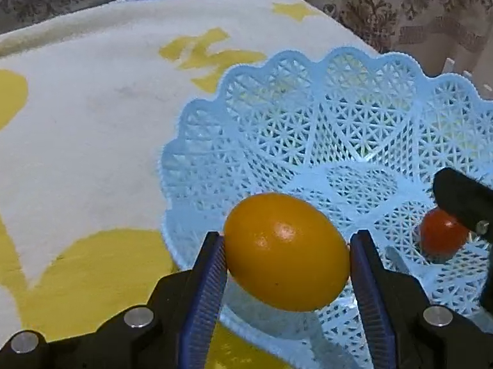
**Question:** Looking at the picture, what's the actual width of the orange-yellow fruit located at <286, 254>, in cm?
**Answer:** 4.2 cm

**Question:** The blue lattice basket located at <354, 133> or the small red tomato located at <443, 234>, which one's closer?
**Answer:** the small red tomato

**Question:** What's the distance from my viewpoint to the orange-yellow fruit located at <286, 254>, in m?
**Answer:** 0.109 m

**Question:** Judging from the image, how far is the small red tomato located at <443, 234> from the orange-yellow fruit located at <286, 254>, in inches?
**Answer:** 4.8 in

